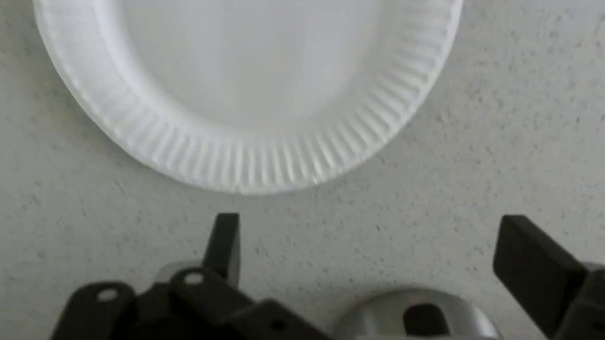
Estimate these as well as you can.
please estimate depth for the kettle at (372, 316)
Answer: 39.0cm
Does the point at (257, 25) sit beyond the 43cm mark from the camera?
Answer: nope
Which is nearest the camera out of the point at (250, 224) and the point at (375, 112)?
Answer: the point at (375, 112)
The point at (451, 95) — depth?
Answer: 30.7cm
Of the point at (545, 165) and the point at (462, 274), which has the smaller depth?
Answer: the point at (545, 165)
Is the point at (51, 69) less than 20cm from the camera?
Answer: nope
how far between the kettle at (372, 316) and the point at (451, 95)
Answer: 18.9cm
